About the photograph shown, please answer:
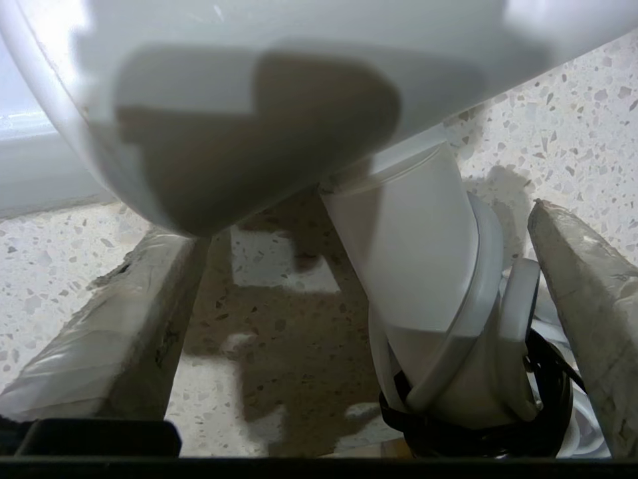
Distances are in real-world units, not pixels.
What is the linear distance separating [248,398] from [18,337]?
89 millimetres

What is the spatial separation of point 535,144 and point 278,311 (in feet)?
0.38

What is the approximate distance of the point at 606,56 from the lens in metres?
0.15

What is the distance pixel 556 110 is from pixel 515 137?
1.7 cm

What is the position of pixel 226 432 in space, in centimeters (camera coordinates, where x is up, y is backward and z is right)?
(-8.5, -19.0, -4.1)

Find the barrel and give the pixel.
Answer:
(253, 86)

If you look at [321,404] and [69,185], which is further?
[321,404]

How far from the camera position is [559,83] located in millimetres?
148

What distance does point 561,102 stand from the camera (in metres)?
0.15

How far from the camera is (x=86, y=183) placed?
0.14 m

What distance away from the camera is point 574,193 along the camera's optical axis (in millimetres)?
164

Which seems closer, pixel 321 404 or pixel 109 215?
pixel 109 215

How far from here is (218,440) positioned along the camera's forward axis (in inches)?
7.49

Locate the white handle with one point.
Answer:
(420, 260)

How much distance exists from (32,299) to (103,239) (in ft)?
0.11

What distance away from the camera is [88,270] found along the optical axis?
0.15 meters

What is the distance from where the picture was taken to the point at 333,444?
0.20 m

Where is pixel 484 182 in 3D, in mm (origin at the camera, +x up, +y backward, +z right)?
(21, -158, 62)
